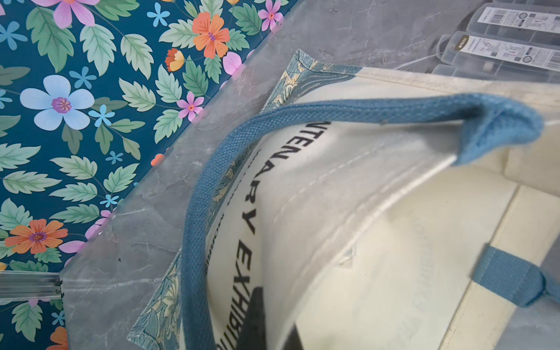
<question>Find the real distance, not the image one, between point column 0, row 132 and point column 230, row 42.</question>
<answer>Just about 386 millimeters.</answer>
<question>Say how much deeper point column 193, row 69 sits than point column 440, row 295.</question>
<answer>Looks like 222 millimeters.</answer>
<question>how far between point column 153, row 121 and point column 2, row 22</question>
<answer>~223 millimeters</answer>
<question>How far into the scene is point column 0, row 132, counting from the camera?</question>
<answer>Close to 348 millimeters.</answer>
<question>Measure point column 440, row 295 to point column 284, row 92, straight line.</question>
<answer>Just about 334 millimeters.</answer>
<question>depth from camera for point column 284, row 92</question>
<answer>Estimated at 423 millimeters.</answer>
